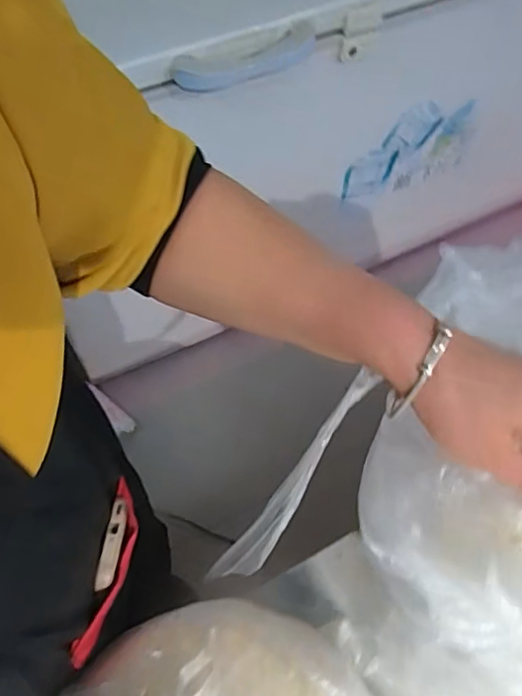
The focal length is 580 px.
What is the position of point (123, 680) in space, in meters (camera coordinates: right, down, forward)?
(-0.083, 0.201, 0.348)

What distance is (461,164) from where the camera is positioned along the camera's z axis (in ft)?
3.81

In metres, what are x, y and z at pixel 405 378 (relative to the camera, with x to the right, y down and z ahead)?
(0.080, 0.017, 0.322)

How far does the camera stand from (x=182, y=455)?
1.23m

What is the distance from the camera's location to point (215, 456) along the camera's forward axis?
1226 mm

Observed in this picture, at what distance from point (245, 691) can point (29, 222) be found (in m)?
0.31

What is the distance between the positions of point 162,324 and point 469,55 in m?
0.74

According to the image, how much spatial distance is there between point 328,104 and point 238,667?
838 millimetres

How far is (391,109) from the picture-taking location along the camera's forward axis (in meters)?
0.94

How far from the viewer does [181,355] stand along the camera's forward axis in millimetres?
1253

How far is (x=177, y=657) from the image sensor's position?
359 mm

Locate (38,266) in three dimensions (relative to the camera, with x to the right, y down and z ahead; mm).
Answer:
(-74, -27, 195)

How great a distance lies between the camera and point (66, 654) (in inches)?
13.65

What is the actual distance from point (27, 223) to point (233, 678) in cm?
30.5

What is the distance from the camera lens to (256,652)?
372 mm

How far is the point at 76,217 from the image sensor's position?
0.839 ft
